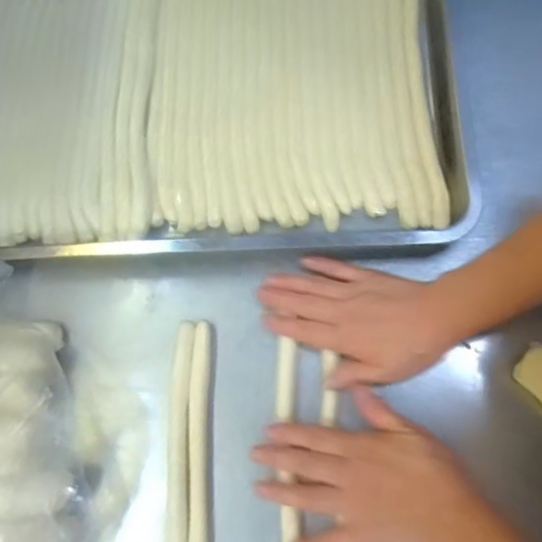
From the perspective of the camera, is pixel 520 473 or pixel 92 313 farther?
pixel 92 313

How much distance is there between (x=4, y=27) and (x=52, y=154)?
0.174m

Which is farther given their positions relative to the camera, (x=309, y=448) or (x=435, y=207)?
(x=435, y=207)

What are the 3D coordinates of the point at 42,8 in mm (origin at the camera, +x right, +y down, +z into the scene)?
(-254, -292, 598)

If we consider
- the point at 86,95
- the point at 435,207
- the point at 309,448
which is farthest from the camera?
the point at 86,95

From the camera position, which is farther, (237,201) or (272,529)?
(237,201)

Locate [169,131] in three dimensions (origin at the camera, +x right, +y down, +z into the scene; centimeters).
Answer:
(-10.3, -14.2, 55.0)

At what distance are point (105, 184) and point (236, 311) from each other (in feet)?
0.591

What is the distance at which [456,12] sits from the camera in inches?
22.45

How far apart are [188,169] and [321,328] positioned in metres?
0.208

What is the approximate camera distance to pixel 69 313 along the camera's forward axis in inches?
21.39

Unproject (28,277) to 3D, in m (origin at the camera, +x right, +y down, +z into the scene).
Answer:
(-0.232, 0.005, 0.539)

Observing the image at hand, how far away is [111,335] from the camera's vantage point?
0.534m

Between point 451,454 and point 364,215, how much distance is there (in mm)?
221

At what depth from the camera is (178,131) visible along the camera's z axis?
548 mm

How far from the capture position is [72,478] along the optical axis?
0.467 metres

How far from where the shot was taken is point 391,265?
0.512 m

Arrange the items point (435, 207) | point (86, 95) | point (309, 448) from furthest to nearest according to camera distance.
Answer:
point (86, 95) > point (435, 207) > point (309, 448)

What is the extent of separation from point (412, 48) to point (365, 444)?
0.391 m

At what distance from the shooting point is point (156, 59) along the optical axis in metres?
0.561

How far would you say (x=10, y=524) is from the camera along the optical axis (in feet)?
1.458

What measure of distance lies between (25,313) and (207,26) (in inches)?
13.23

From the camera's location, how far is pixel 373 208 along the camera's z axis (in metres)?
0.516
